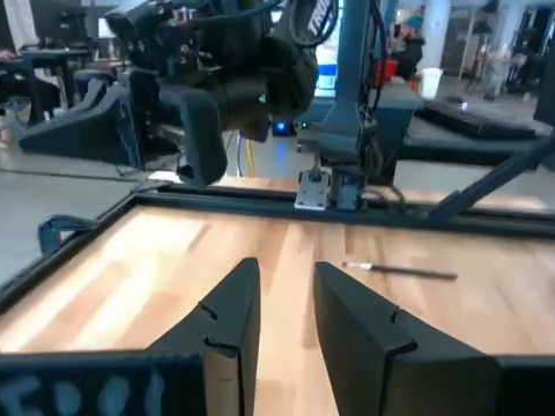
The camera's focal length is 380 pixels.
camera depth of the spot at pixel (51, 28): 3.4 m
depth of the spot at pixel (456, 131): 0.9 m
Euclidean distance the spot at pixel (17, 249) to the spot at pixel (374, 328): 2.4 m
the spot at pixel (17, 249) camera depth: 2.0 m
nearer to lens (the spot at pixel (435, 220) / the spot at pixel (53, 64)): The spot at pixel (435, 220)
